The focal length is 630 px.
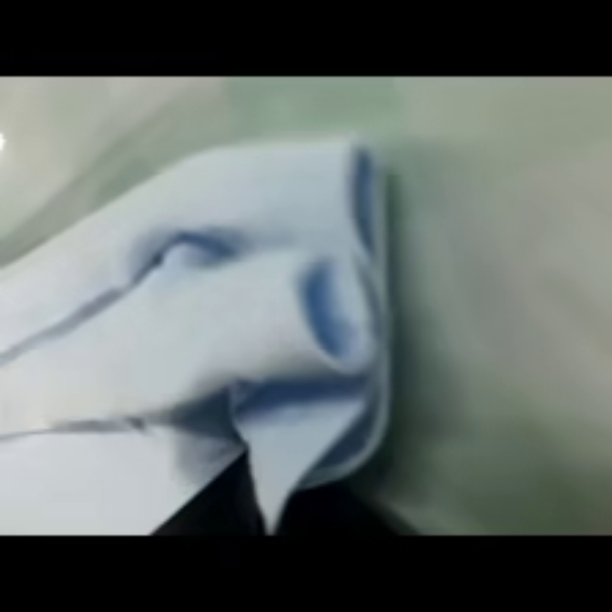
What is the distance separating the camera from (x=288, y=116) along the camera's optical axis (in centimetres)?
12.4

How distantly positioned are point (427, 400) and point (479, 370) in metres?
0.01

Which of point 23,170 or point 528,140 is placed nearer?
point 528,140

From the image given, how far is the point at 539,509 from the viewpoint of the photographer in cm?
12.2

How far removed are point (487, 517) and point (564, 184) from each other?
7.1 centimetres

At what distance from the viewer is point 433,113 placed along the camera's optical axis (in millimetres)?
103

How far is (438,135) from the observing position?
0.342ft

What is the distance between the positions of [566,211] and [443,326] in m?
0.03

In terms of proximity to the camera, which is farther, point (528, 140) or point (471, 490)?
point (471, 490)

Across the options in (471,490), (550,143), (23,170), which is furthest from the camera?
(23,170)

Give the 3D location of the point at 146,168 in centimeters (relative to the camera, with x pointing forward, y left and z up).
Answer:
(16.2, 3.1, 4.5)

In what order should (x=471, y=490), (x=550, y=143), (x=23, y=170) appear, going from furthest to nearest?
(x=23, y=170) > (x=471, y=490) > (x=550, y=143)

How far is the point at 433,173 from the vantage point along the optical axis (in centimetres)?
10.8

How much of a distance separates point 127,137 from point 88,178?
0.03m

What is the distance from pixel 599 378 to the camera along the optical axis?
0.340 ft

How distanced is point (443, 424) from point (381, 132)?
60 millimetres

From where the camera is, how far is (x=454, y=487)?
0.13m

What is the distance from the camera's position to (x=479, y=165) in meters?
0.10

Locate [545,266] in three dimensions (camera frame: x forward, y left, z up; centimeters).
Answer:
(10.2, -4.5, 1.2)

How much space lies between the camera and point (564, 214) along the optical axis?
0.10 meters

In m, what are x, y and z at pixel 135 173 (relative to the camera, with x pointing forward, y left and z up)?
(0.166, 0.035, 0.044)

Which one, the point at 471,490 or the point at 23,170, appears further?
the point at 23,170

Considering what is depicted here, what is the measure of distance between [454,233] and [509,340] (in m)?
0.02
